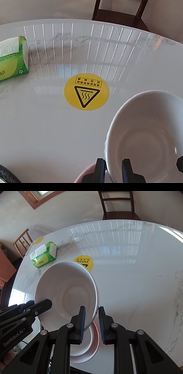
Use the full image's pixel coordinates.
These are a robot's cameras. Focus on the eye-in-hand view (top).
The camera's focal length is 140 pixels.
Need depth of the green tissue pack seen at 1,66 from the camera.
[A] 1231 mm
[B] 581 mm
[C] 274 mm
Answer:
[C] 274 mm
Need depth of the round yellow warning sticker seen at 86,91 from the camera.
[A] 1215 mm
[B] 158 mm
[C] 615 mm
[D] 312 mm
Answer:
[D] 312 mm
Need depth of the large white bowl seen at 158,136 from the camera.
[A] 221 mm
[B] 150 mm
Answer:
[B] 150 mm
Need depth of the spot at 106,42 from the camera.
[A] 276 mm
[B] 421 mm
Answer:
[B] 421 mm
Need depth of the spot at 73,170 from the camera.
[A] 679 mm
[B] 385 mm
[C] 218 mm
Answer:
[C] 218 mm
